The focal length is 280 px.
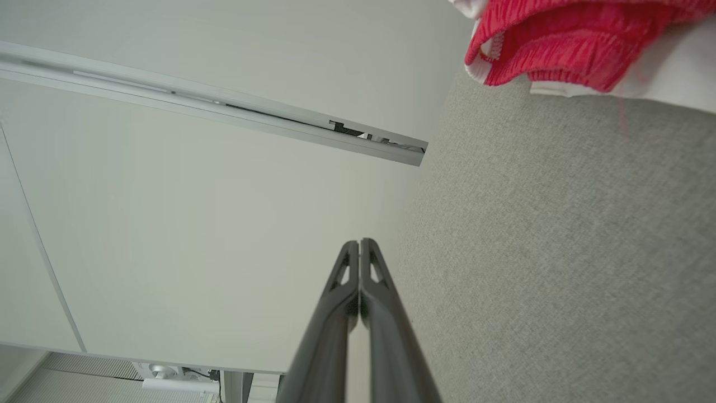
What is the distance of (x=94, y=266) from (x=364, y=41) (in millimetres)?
943

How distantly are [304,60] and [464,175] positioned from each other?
1.607ft

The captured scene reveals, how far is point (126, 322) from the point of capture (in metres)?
0.870

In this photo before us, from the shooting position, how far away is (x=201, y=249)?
0.773 meters

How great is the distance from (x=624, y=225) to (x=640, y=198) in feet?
0.044

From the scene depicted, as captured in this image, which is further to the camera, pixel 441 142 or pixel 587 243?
pixel 441 142

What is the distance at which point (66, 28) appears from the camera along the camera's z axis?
516mm

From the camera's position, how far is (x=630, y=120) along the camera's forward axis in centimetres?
12.8

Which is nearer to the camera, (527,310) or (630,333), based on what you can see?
(630,333)

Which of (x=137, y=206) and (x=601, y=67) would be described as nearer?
(x=601, y=67)

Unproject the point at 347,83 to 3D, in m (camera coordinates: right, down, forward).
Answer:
(-0.022, -0.309, 0.612)

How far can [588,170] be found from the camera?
14.4cm

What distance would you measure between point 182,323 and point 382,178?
79.6cm

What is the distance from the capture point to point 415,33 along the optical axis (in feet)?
1.875

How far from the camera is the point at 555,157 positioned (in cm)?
16.6

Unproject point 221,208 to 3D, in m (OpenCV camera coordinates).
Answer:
(-0.356, -0.036, 0.723)

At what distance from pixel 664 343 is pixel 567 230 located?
65mm

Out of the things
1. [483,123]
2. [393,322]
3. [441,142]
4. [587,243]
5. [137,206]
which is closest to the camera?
[393,322]

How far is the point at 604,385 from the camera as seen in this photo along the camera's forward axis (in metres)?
0.118

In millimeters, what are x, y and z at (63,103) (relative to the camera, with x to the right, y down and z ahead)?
(-646, -261, 576)

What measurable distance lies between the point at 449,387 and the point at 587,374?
11.5cm

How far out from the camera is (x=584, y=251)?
13.8 cm

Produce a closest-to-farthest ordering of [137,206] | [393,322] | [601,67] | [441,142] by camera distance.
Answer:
[393,322], [601,67], [441,142], [137,206]
